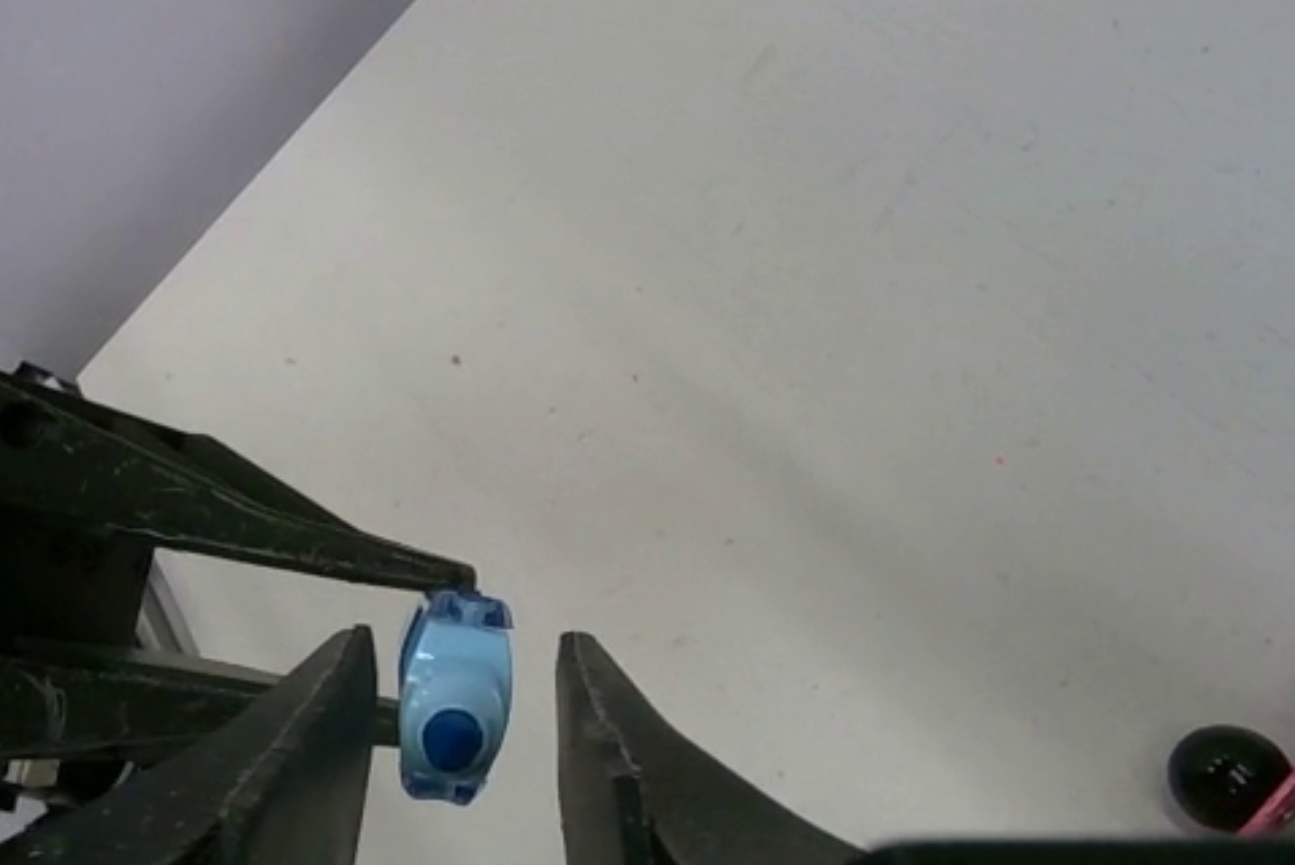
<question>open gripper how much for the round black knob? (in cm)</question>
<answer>2.8</answer>
